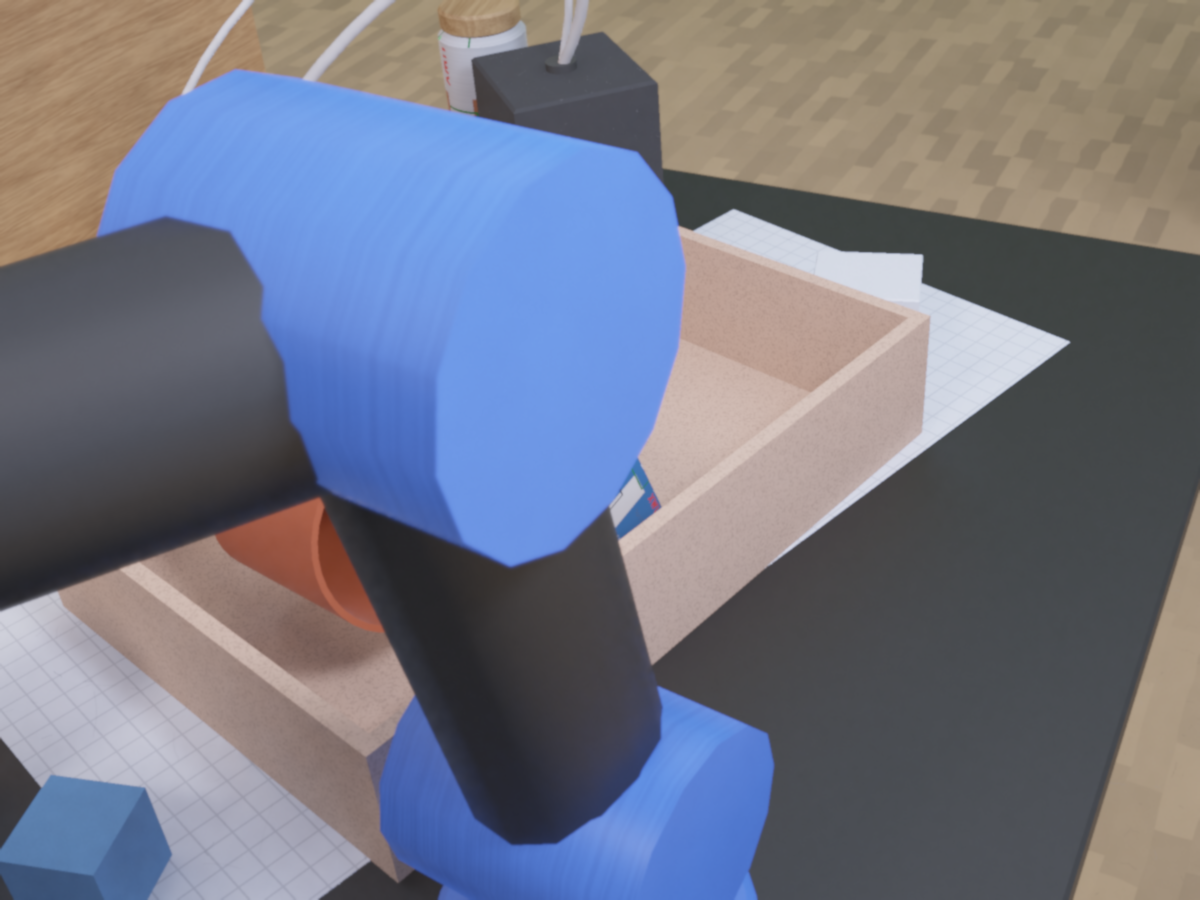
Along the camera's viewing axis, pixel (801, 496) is 703 mm out.
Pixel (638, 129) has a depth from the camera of 889 mm.
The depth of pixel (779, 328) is 806 mm.
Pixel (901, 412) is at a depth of 752 mm.
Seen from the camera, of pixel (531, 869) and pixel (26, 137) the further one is pixel (26, 137).
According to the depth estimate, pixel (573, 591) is 358 mm from the camera.
